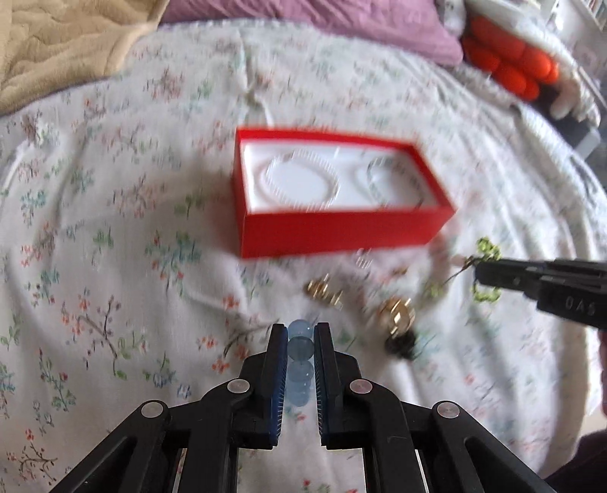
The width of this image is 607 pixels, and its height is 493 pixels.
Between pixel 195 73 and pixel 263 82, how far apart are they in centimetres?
9.7

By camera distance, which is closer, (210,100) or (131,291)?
(131,291)

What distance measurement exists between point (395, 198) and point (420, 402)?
17.3cm

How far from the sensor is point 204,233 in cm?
20.6

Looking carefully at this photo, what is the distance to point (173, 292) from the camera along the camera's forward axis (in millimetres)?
180

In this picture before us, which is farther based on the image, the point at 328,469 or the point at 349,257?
the point at 349,257

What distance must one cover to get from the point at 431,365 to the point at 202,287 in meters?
0.191

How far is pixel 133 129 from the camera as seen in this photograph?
0.244m

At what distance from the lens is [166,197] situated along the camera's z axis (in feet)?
0.697

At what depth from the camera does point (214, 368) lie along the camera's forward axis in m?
0.164

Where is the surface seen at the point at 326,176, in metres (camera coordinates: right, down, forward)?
(0.019, -0.065, 0.223)

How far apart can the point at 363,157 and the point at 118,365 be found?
0.266m

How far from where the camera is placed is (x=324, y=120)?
12.33 inches

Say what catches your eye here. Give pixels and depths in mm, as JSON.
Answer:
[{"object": "red box", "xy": [341, 228], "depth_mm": 201}, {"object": "floral bedsheet", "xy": [113, 228], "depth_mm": 191}]

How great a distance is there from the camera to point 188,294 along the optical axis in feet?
0.597

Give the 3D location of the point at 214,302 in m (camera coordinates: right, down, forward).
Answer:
(-0.063, 0.033, 0.184)

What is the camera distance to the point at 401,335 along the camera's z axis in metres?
0.198
